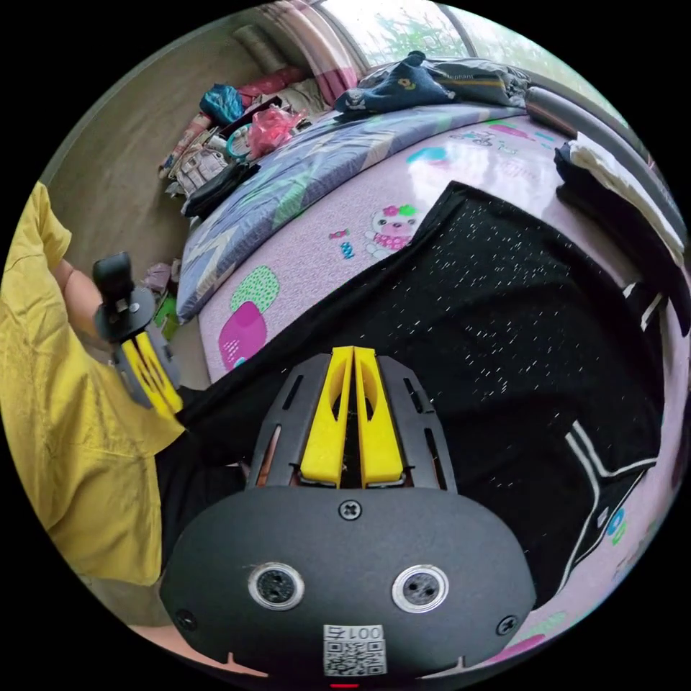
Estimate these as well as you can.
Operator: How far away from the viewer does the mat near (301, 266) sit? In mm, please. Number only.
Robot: 328
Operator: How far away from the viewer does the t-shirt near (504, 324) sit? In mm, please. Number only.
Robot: 177
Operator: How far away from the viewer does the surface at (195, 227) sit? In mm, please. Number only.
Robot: 662
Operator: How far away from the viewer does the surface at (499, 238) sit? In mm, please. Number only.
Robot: 203
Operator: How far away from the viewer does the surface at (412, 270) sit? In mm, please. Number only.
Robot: 235
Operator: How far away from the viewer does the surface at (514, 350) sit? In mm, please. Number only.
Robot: 166
